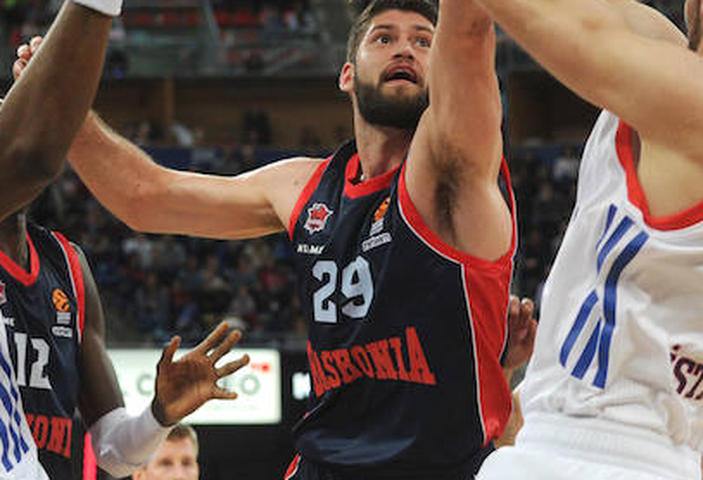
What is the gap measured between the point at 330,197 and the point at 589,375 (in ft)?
5.69

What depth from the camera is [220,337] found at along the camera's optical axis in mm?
5035

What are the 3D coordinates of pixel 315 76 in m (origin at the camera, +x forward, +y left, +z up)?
(26.87, 0.58, 2.61)

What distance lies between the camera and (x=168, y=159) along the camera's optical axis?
24.0 meters

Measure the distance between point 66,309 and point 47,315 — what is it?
91 mm

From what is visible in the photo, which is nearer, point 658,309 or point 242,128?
point 658,309

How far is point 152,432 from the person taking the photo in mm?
5119

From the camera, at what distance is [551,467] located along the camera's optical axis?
12.2ft

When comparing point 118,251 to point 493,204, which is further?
point 118,251

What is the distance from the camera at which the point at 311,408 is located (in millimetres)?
5142

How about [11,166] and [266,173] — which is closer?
[11,166]

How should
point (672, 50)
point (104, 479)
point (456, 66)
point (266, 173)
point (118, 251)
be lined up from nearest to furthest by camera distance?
point (672, 50)
point (456, 66)
point (266, 173)
point (104, 479)
point (118, 251)

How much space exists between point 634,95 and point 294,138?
24.0m

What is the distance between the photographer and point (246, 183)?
5703 millimetres

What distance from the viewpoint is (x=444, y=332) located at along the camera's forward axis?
4954 millimetres

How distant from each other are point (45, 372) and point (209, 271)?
55.0ft

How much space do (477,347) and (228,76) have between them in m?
22.0

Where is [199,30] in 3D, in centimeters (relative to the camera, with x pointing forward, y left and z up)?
(2607, 236, 326)

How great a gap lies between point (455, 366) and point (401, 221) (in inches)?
17.8

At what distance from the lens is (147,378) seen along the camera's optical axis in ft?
54.5

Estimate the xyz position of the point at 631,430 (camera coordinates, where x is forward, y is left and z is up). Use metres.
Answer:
(3.73, -0.61, -0.42)

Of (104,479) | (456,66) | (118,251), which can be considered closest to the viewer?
(456,66)

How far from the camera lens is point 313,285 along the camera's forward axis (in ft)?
17.0
